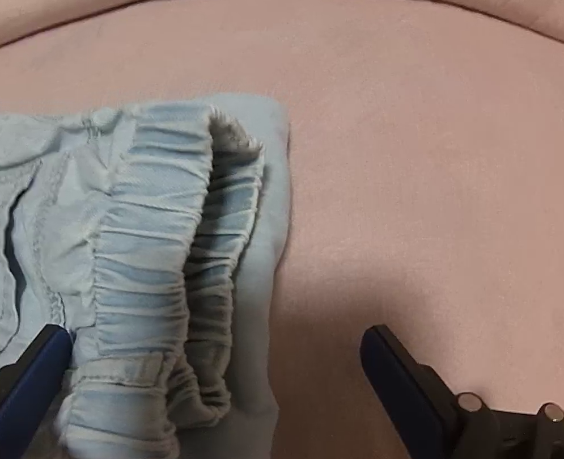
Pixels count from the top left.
Operator: Tell me how far into the scene the pants at <106, 268> sits, measured from the camera. (in meters) No need to be exact. Number only.
Robot: 0.09
Operator: What depth would a depth sensor at the camera report for the bed at <446, 199> (meters)? No need to be exact. Number only.
Robot: 0.16
Operator: What's the camera's distance to the point at <148, 41> (meters)? No need to be exact. Number only.
Robot: 0.25
Operator: Distance of the bed at <446, 199> relative to the pants at <106, 268> (meters)? No need to be exact. Number only.
Robot: 0.15
Operator: Tell me the distance between the camera and the point at <288, 181>. (in meters) No need to be exact. Number only.
Robot: 0.16
Operator: Estimate the camera's range to the point at <462, 212>. (in meters) No need to be exact. Number only.
Robot: 0.15
Operator: Find the distance between the point at <461, 302> and the camera. (in meters) No need to be exact. Number only.
Robot: 0.13
